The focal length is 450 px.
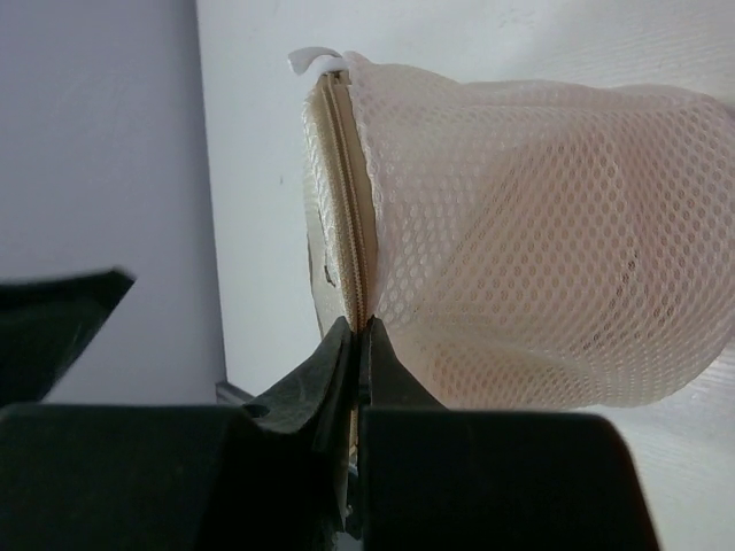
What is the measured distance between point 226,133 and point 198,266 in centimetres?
23.2

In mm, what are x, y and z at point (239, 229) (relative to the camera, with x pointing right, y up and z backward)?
(-199, 64, -652)

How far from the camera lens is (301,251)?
53.3 centimetres

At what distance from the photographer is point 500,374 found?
0.573ft

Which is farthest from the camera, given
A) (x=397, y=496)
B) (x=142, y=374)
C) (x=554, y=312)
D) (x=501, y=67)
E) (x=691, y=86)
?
(x=142, y=374)

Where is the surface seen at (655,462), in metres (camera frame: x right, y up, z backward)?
(0.167, -0.113, -0.267)

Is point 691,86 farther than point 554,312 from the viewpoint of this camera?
Yes

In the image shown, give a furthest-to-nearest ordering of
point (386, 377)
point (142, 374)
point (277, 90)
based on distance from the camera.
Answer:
1. point (142, 374)
2. point (277, 90)
3. point (386, 377)

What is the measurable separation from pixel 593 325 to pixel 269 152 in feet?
1.582

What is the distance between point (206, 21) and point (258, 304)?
43.0 centimetres

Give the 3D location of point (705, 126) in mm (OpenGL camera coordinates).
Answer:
(147, 65, -199)

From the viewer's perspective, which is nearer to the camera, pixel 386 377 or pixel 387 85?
pixel 386 377

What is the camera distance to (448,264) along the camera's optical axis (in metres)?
0.148

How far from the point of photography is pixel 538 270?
0.164 m

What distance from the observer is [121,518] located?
2.9cm

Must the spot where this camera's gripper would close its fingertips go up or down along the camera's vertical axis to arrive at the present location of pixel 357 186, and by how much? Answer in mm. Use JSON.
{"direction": "up", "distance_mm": 44}

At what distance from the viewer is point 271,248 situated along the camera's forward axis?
586 millimetres

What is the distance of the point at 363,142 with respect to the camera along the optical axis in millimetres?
135

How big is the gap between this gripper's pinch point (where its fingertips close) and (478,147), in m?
0.073

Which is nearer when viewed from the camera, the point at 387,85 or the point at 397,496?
the point at 397,496

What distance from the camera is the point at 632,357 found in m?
0.183

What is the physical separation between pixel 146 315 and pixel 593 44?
68.7cm

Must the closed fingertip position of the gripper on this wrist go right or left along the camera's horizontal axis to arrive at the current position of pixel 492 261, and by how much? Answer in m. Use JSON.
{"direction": "right", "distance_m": 0.045}

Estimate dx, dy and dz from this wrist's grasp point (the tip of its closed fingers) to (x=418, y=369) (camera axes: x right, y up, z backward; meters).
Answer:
(0.020, -0.016, -0.012)

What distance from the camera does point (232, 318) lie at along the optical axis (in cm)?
70.3

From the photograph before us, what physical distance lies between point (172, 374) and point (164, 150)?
36.1cm

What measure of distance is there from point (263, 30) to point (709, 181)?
0.524 m
